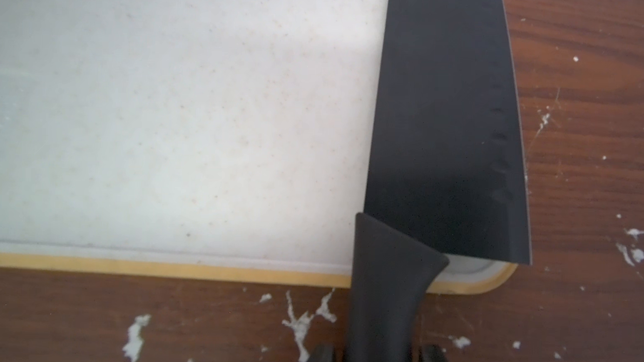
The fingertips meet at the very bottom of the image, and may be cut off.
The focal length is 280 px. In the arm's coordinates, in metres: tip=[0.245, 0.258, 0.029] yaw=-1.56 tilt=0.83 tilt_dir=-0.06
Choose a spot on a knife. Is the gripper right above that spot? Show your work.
Knife: pixel (445, 115)
Where the gripper would land: (365, 351)
Error right in the image ≈ 0.036 m
Error up in the image ≈ 0.091 m
Image right, in the arm's axes = (cos(yaw), sin(yaw)) = (cos(-1.56), sin(-1.56)) = (0.011, -1.000)
Image up, in the arm's axes = (-sin(yaw), cos(yaw)) = (1.000, 0.011)
Move = error right × image right + error up × image up = 0.036 × (0.011, -1.000) + 0.091 × (1.000, 0.011) = (0.091, -0.035) m
Goal = tip + move = (0.245, 0.258) + (0.091, -0.035) = (0.336, 0.223) m
Distance to move = √(0.091² + (-0.035)²) = 0.097 m
Lined up (within 0.02 m)? 0.097 ≥ 0.02, so no
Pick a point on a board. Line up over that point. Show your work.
Board: pixel (171, 92)
Where the gripper would land: (365, 351)
Error right in the image ≈ -0.089 m
Error up in the image ≈ 0.096 m
Image right, in the arm's axes = (cos(yaw), sin(yaw)) = (cos(-1.56), sin(-1.56)) = (0.011, -1.000)
Image up, in the arm's axes = (-sin(yaw), cos(yaw)) = (1.000, 0.011)
Move = error right × image right + error up × image up = -0.089 × (0.011, -1.000) + 0.096 × (1.000, 0.011) = (0.095, 0.090) m
Goal = tip + move = (0.245, 0.258) + (0.095, 0.090) = (0.340, 0.348) m
Distance to move = √(0.095² + 0.090²) = 0.131 m
Lined up to begin with (within 0.02 m)? 0.131 ≥ 0.02, so no
